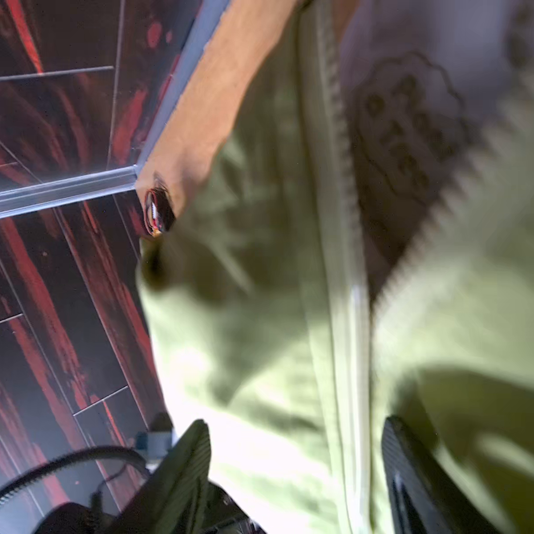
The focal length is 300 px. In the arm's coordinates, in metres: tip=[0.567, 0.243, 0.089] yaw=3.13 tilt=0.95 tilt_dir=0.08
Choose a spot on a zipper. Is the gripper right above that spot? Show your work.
Zipper: pixel (356, 416)
Going straight down, the gripper lands at: (332, 400)
Offset right in the picture ≈ 0.008 m
Offset up in the picture ≈ -0.002 m
Picture right, in the arm's axes = (cos(yaw), sin(yaw)) = (cos(3.13), sin(3.13)) = (-1.000, 0.012)
Picture up, in the arm's axes = (-sin(yaw), cos(yaw)) = (-0.012, -1.000)
Move = offset right * picture right + offset up * picture up = 0.008 * (-1.000, 0.012) + (-0.002) * (-0.012, -1.000) = (-0.008, 0.002) m
New position = tip + move = (0.567, 0.243) + (-0.008, 0.002) = (0.559, 0.245) m
Length of the move = sqrt((-0.008)^2 + 0.002^2) = 0.008 m
Lined up (within 0.02 m)? 0.008 < 0.02, so yes
